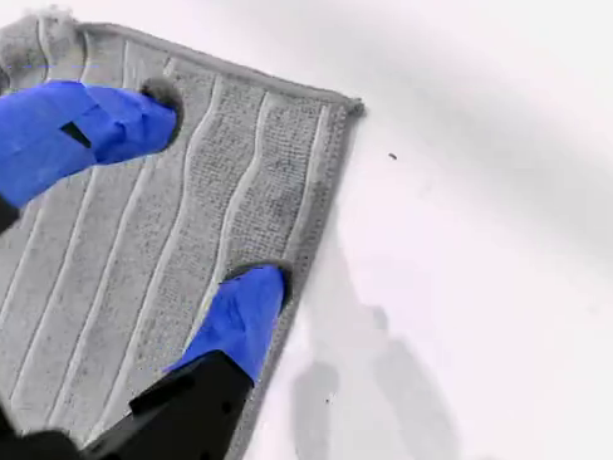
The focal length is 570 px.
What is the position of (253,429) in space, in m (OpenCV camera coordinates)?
(-0.016, 0.061, 0.177)

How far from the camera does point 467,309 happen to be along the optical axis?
154mm

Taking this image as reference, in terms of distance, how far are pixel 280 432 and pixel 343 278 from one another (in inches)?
1.99

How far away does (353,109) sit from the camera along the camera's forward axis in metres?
0.168

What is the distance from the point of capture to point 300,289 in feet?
0.565

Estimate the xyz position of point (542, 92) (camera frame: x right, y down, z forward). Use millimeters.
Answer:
(63, -37, 150)

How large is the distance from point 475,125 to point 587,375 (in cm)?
7.1

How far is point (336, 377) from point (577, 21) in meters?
0.118

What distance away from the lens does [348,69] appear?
171 millimetres

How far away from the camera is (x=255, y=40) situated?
184 millimetres

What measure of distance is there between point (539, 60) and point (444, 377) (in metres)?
0.089

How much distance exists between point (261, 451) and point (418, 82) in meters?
0.120

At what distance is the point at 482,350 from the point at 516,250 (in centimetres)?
2.8

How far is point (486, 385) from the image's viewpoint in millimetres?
152

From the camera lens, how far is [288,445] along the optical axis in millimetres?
172

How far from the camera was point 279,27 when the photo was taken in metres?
0.181

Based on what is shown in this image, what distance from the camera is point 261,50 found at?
0.600 ft

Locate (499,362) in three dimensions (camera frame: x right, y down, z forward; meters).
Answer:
(0.051, 0.035, 0.151)
